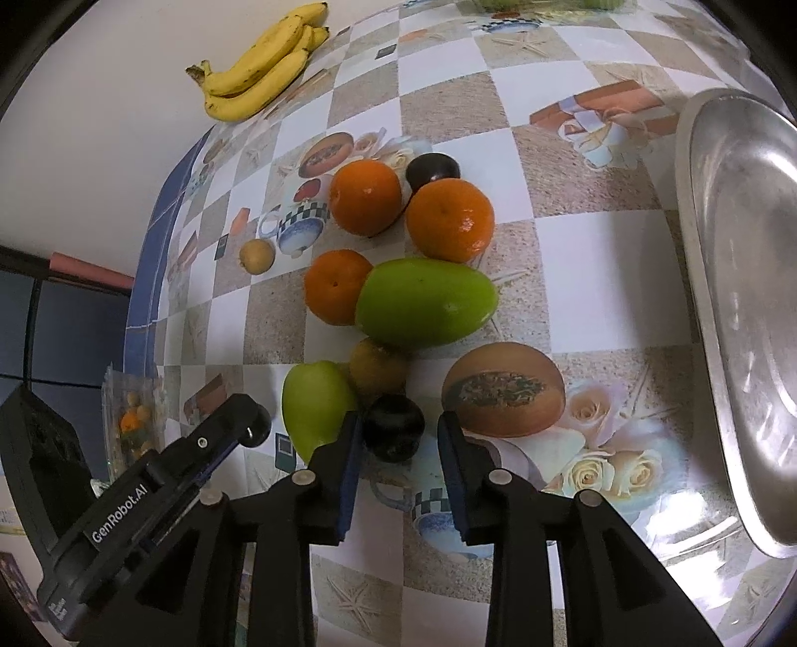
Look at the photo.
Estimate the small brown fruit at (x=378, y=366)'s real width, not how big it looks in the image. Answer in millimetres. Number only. 27
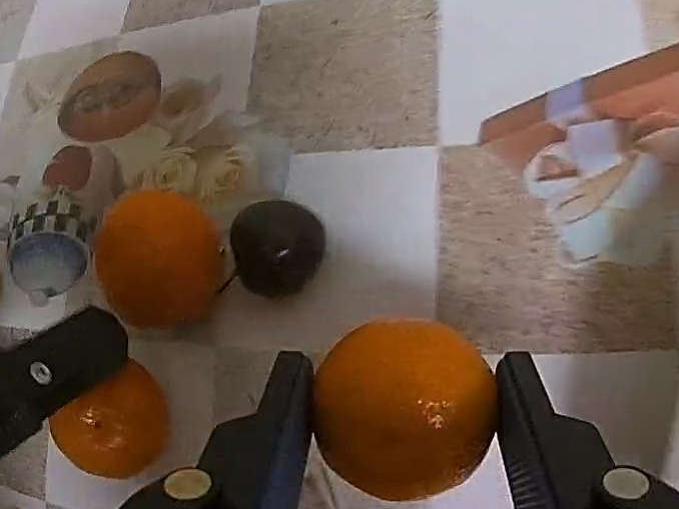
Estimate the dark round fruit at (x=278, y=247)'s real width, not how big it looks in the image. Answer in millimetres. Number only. 28
